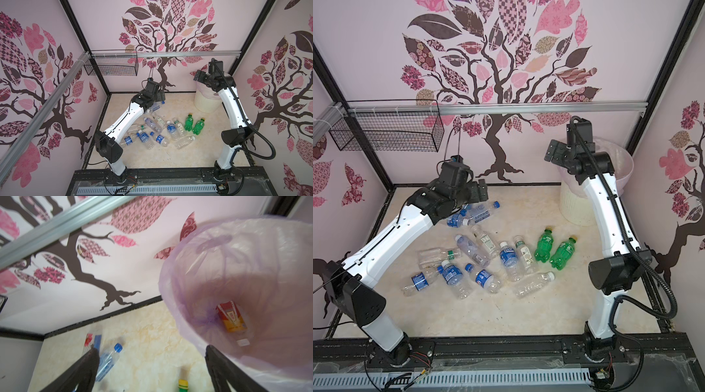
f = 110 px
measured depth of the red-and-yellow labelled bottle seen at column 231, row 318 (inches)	14
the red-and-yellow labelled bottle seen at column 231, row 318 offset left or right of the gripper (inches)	right by 11
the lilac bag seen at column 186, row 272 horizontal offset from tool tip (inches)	right by 4
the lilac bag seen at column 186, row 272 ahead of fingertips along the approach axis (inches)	8
